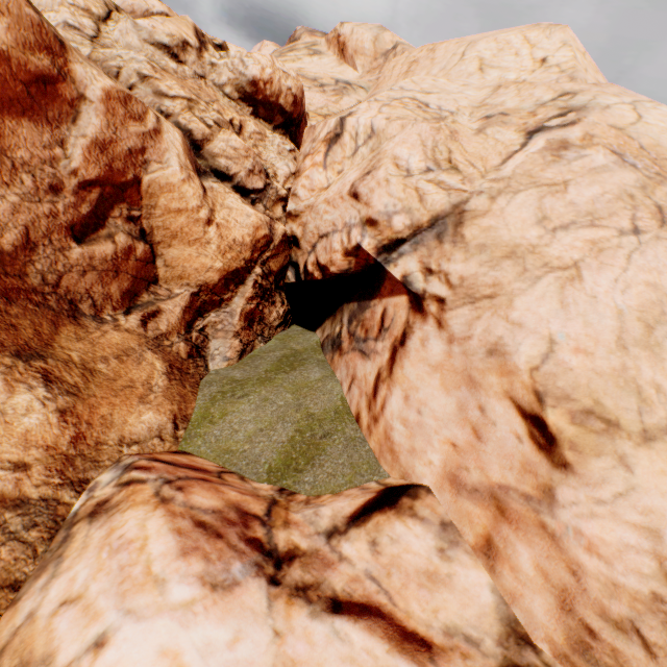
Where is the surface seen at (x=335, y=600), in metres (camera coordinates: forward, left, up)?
(5.40, -0.03, -4.33)

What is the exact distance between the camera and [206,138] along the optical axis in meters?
10.1

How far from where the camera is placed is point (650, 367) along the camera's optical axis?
5.31 meters

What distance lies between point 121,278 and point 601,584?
11.1 metres

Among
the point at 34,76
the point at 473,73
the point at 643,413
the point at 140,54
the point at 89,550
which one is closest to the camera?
the point at 643,413

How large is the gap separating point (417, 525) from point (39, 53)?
10.9 metres

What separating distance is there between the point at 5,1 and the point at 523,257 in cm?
993

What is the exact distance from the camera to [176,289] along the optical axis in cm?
1007

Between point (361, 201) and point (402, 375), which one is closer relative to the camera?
point (402, 375)

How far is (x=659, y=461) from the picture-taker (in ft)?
15.2

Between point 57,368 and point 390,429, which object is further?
point 390,429

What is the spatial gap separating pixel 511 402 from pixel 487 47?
54.3 feet

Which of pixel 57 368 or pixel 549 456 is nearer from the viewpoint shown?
pixel 549 456

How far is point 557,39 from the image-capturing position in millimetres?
13727

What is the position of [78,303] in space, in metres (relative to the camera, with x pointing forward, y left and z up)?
(7.68, 5.86, 0.68)

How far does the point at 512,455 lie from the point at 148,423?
319 inches

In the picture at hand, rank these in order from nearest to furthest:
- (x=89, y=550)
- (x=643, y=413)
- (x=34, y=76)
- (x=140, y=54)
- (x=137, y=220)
1. (x=643, y=413)
2. (x=89, y=550)
3. (x=34, y=76)
4. (x=137, y=220)
5. (x=140, y=54)

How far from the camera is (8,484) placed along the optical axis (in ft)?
17.6

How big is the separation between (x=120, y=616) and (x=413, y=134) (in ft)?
39.8

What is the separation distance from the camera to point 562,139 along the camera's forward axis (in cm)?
834

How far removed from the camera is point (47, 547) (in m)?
5.53

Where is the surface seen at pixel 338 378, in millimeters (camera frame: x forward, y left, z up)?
(11570, -163, -1573)

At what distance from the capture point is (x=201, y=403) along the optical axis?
1035cm
